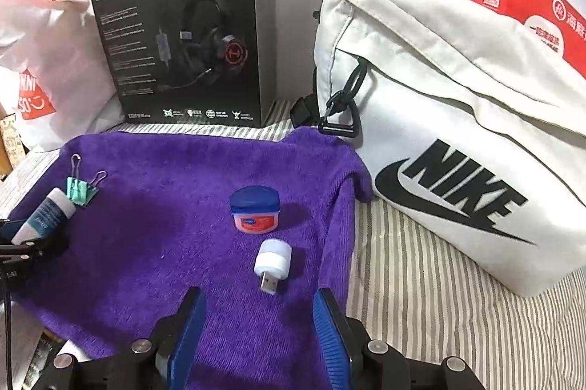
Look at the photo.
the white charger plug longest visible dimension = 36 millimetres
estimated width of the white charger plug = 23 millimetres
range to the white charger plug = 175 millimetres
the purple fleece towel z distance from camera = 223 millimetres
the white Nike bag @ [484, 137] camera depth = 130 millimetres
